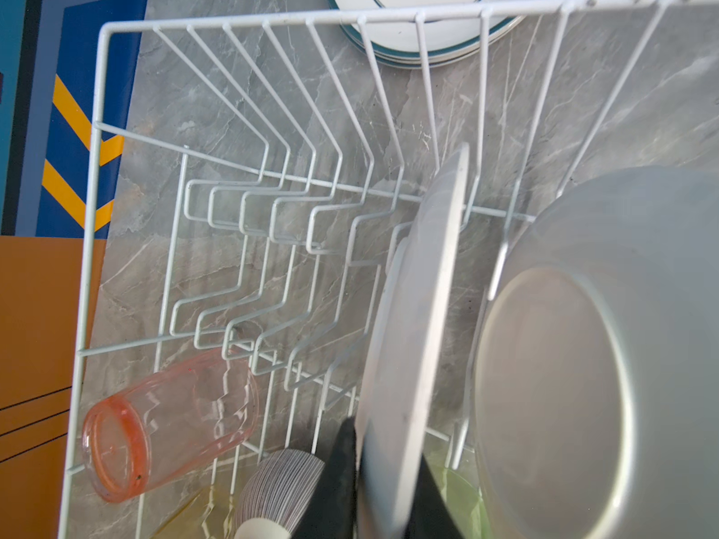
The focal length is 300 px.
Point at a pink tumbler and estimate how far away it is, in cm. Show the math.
Pixel: (171, 421)
Edges: (148, 376), (192, 468)
Span in pixels = sqrt((192 - 148)**2 + (468 - 376)**2) = 102 px
Actual span ~ 6.9 cm
Distance = focal length * actual span / span in pixels = 300 * 6.9 / 102 = 20.3 cm
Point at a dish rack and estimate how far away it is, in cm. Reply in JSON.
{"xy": [316, 192], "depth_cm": 26.7}
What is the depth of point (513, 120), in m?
0.209
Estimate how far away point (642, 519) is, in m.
0.078
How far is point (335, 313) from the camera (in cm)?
26.3
